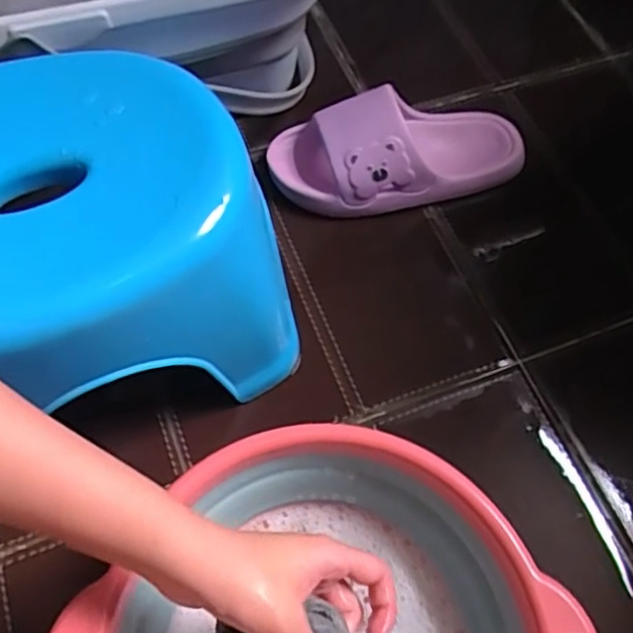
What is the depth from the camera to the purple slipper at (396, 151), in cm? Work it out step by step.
Edges: (269, 174), (510, 121)
Real size parallel to the image plane ≈ 24.2 cm
Apparent size = sqrt((510 - 269)^2 + (174 - 121)^2) = 247 px
Focal length ≈ 640 px
Depth = focal length * real size / apparent size = 640 * 24.2 / 247 = 62.7 cm
